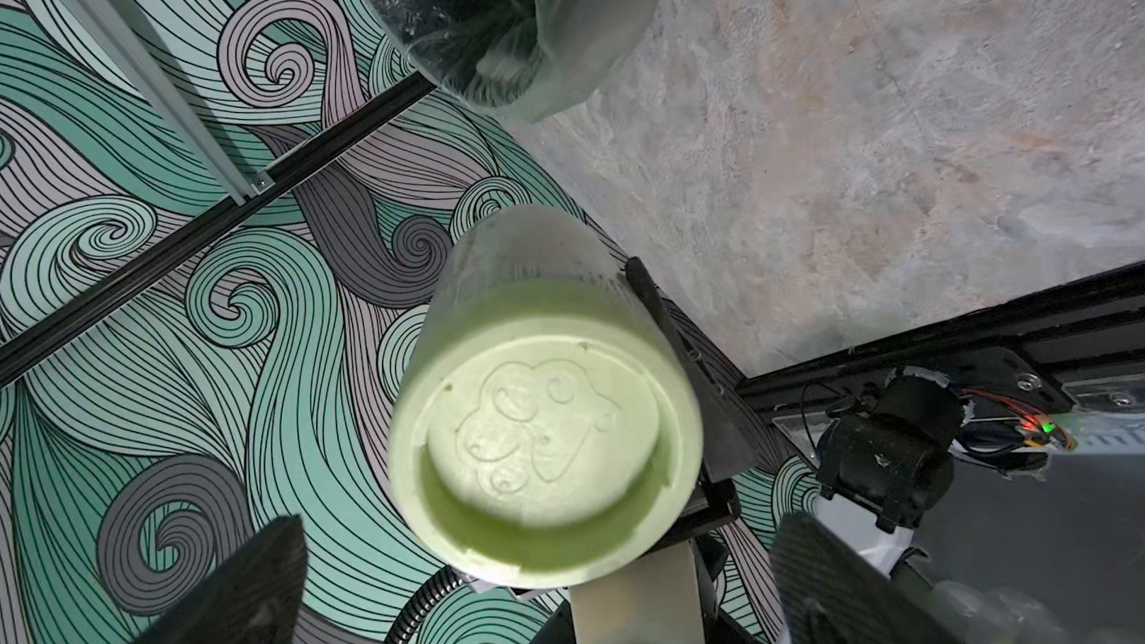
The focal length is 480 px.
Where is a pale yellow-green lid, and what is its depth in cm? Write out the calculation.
Location: (548, 422)
Edge pixels: (390, 433), (701, 433)
Size in pixels = 701 − 390 = 311 px
Real size ≈ 7.4 cm
Distance from the camera = focal length × real size / size in pixels = 480 × 7.4 / 311 = 11.4 cm
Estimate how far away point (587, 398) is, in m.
0.118
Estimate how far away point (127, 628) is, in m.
0.591
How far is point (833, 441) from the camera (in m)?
0.433
